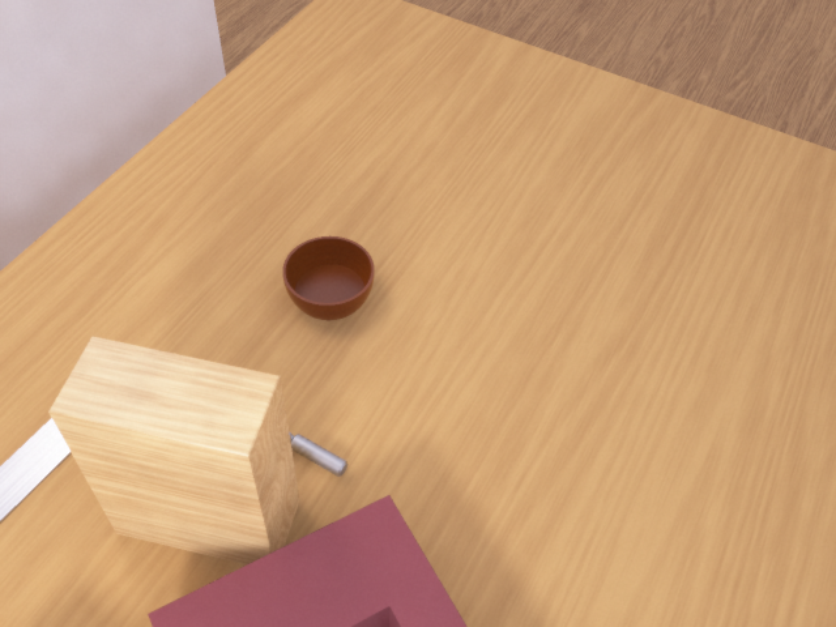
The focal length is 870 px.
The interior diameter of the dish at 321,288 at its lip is 71 mm.
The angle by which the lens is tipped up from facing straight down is 38°.
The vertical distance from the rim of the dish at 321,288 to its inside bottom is 27 mm.
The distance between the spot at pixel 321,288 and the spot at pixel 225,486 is 273 mm.
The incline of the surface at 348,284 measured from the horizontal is 0°.
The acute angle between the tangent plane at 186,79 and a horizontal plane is 90°.
